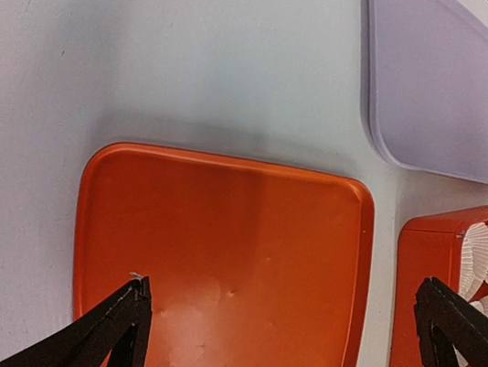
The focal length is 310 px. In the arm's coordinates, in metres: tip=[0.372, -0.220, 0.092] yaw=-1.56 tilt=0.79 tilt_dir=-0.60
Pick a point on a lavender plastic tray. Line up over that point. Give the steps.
Lavender plastic tray: at (445, 110)
Where the gripper would land: (210, 258)
Offset right in the image ~ 0.225 m
Offset up in the image ~ 0.116 m
Image right, in the arm's axes = (cos(yaw), sin(yaw)) = (cos(-1.56), sin(-1.56)) = (0.011, -1.000)
Image up, in the arm's axes = (-sin(yaw), cos(yaw)) = (1.000, 0.011)
Move = offset right * image right + offset up * image up = 0.225 * (0.011, -1.000) + 0.116 * (1.000, 0.011) = (0.118, -0.224) m
Goal = tip + move = (0.372, -0.220) + (0.118, -0.224) = (0.490, -0.444) m
Length of the move = sqrt(0.118**2 + (-0.224)**2) = 0.253 m
Lined up to begin with (within 0.02 m)? 0.253 >= 0.02, so no
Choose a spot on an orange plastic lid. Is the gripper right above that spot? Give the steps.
Orange plastic lid: at (252, 250)
Where the gripper would land: (210, 258)
Offset right in the image ~ 0.025 m
Offset up in the image ~ 0.004 m
Image right, in the arm's axes = (cos(yaw), sin(yaw)) = (cos(-1.56), sin(-1.56)) = (0.011, -1.000)
Image up, in the arm's axes = (-sin(yaw), cos(yaw)) = (1.000, 0.011)
Move = offset right * image right + offset up * image up = 0.025 * (0.011, -1.000) + 0.004 * (1.000, 0.011) = (0.004, -0.025) m
Goal = tip + move = (0.372, -0.220) + (0.004, -0.025) = (0.376, -0.245) m
Length of the move = sqrt(0.004**2 + (-0.025)**2) = 0.025 m
Lined up (within 0.02 m)? 0.025 >= 0.02, so no
